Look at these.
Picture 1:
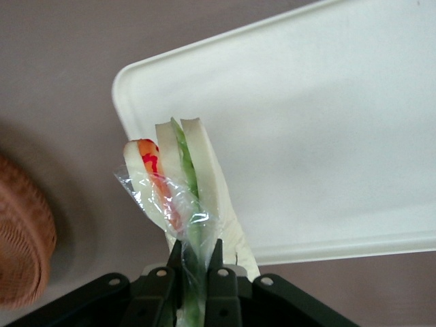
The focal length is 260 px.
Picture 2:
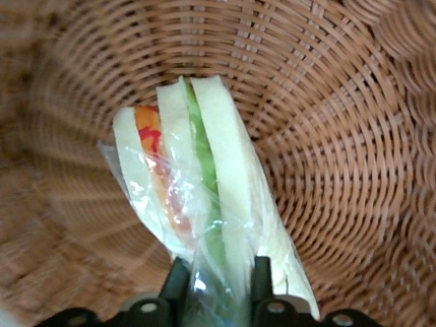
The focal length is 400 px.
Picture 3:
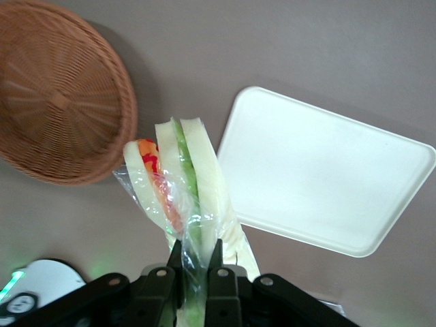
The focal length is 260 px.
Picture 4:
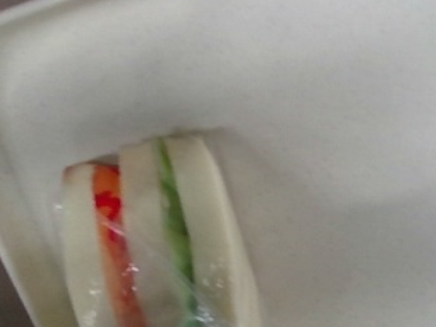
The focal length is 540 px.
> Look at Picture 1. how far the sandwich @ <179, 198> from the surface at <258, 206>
About 7 inches.
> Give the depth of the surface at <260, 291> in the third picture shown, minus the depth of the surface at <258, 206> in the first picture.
-8 inches.
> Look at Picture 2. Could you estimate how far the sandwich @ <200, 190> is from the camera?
About 6 inches.
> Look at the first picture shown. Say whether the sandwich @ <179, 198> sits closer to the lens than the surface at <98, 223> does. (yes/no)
Yes.
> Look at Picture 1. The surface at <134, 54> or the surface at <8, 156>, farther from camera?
The surface at <8, 156>.
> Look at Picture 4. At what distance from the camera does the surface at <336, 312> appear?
About 7 inches.
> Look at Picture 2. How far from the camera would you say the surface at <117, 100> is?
About 8 inches.
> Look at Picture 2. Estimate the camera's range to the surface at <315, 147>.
About 8 inches.
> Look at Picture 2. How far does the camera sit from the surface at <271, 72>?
About 7 inches.
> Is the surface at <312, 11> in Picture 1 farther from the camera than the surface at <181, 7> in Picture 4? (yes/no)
Yes.
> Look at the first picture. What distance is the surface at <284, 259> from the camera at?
About 13 inches.
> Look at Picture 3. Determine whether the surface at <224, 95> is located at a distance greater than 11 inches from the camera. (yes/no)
Yes.
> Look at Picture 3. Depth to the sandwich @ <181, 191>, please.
About 6 inches.
